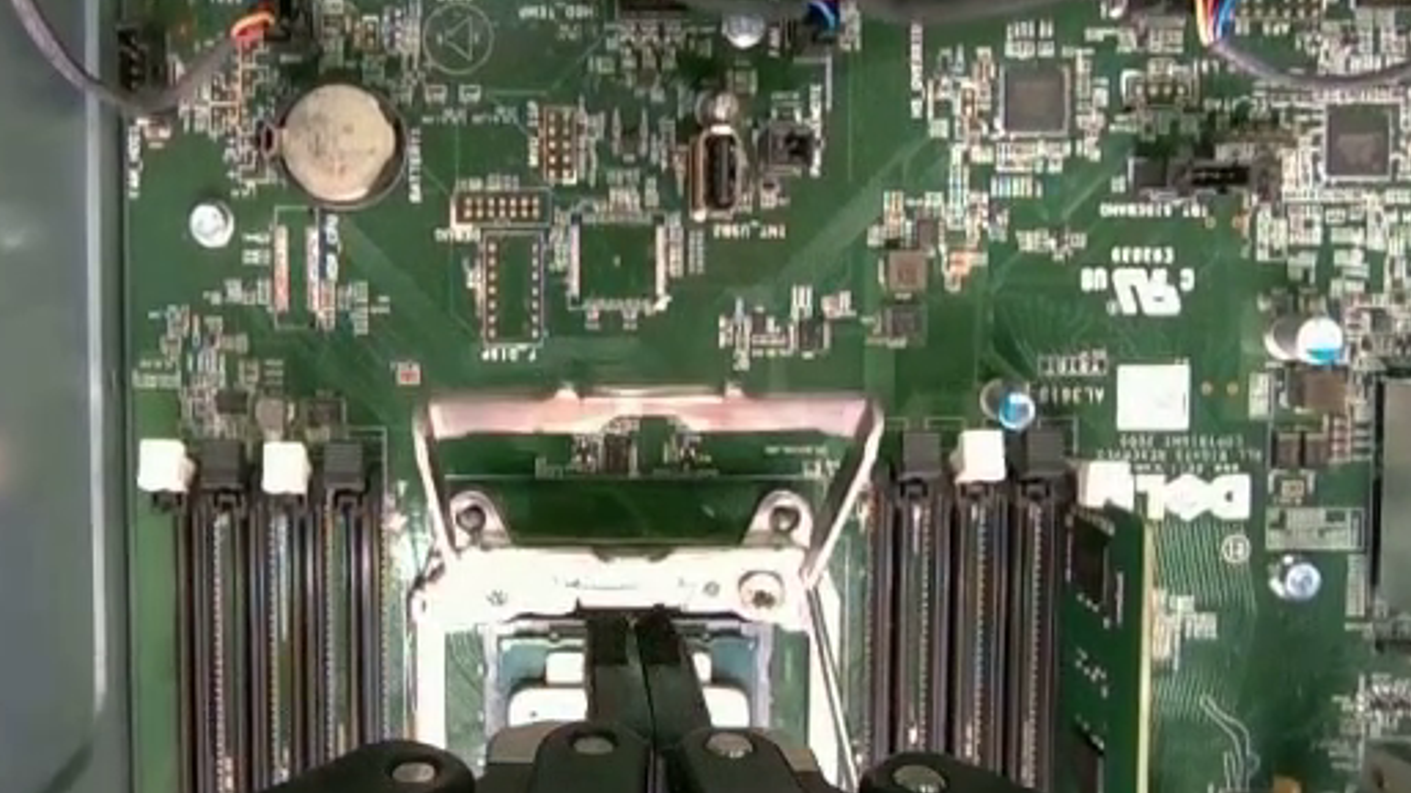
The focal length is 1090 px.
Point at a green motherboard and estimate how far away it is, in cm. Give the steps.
Pixel: (964, 358)
Opposite edges: (131, 437), (1386, 449)
Size in pixels = √((1386 - 131)² + (449 - 437)²) = 1255 px
Actual size ≈ 22.6 cm
Distance = focal length · actual size / size in pixels = 1090 · 22.6 / 1255 = 19.6 cm
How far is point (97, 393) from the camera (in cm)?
18.9
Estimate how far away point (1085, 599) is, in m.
0.181
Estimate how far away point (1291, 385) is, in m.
0.193
